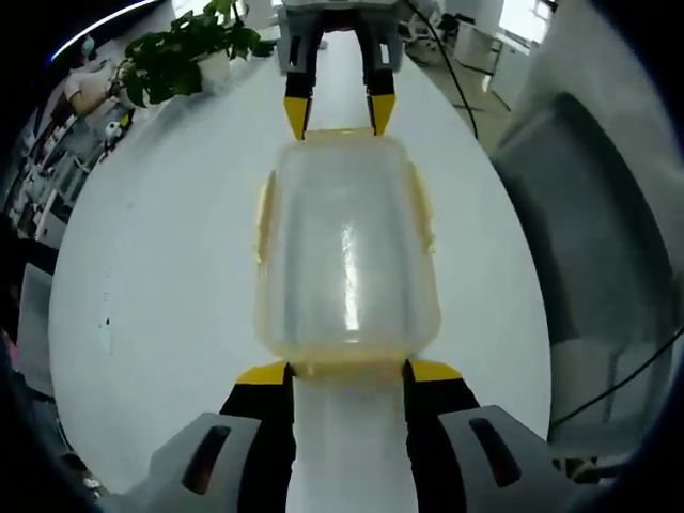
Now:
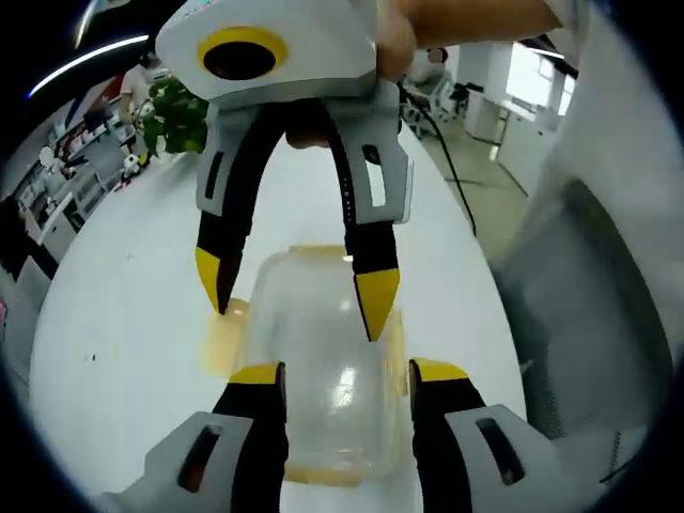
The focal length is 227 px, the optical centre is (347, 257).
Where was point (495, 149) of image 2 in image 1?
[487, 77]
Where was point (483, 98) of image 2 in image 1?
[474, 30]
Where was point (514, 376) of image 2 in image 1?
[523, 263]
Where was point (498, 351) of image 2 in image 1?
[506, 236]
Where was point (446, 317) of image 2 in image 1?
[453, 201]
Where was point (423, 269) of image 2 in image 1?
[427, 160]
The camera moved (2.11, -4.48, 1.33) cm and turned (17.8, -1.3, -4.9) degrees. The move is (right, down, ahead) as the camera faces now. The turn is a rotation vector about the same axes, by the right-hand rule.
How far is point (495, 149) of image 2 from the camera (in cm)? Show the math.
In image 1: (487, 77)
Lens distortion: too large to triangulate
Depth by eye ≈ 275.1 cm
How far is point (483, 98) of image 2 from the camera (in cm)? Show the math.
In image 1: (474, 30)
Lens distortion: too large to triangulate
Depth by eye ≈ 222.8 cm
